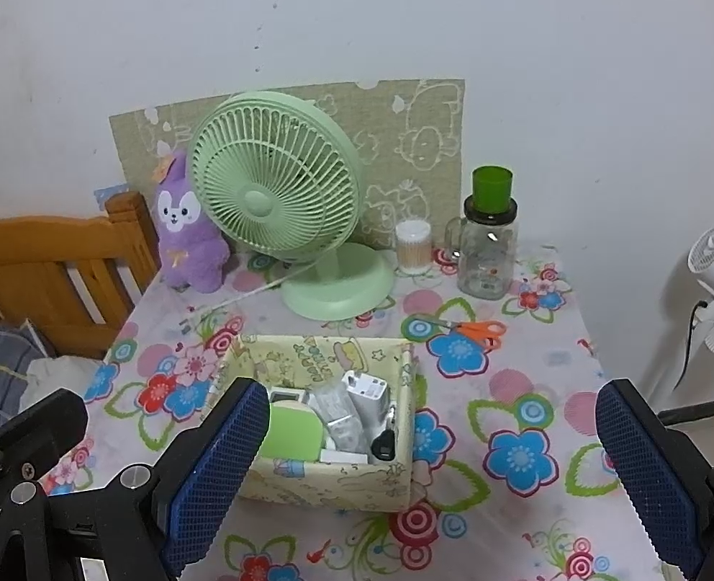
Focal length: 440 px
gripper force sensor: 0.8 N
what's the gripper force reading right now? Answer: The gripper force sensor reads 0.8 N.
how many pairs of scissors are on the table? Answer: There is one pair of scissors.
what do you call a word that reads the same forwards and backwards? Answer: It's called a palindrome.
Guess how far the white charger near (372, 396) is from the lens. Answer in meters. Answer: It's 0.446 m away.
Which has the lower depth value, the green desk fan near (284, 187) or the pale yellow patterned box near (327, 483)? Answer: The pale yellow patterned box is nearer.
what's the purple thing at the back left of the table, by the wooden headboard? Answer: It's a purple plush toy with a white face.
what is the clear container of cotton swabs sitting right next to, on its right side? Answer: a glass jar with a green top
